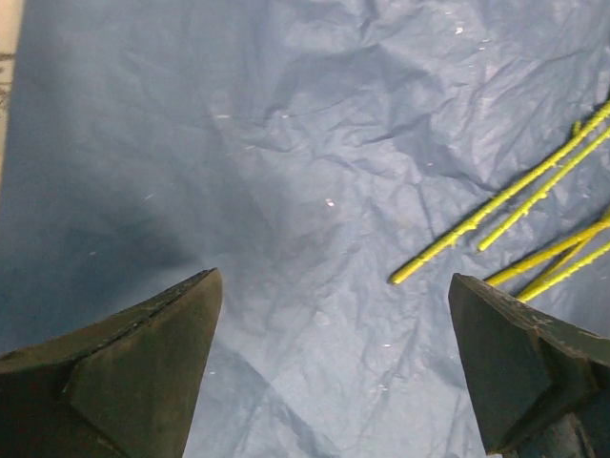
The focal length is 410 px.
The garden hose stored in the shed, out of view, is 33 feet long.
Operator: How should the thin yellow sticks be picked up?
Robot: Gently, so they don't snap
Operator: camera to the point at column 526, row 181 distance pls
(in inches)
Robot: 9.9 inches
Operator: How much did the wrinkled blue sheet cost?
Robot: I can't tell the price of the blue sheet from a photo.
Operator: how far between the point at column 282, row 76 and the point at column 526, row 181
(in inches)
Robot: 6.8 inches
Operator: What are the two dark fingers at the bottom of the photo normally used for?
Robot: Gripping and picking things up
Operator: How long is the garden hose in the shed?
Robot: The garden hose in the shed is 33 feet long.
Operator: Depth reading at the point at column 376, row 97, in inches?
Robot: 7.9 inches
